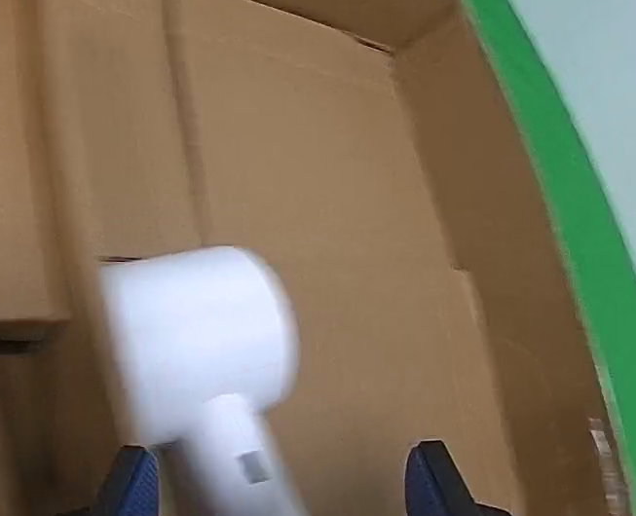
How far away from the viewer does point x=610, y=143 sit?
=> 27.4 in.
Estimate how far from the lens point x=518, y=162 is.
=> 13.0 in.
Which is further off, point x=73, y=381 or point x=454, y=315?
=> Point x=454, y=315.
Point x=610, y=143 from point x=518, y=162, distance?
=> 18.1 in.
Is point x=551, y=397 nearer the camera than point x=630, y=343, or is it the reverse?
=> Point x=551, y=397.
is point x=318, y=370 closer than 7 in to the camera
=> No.
I want to know how far point x=318, y=370 is from point x=630, y=343.
=> 17.9 in.
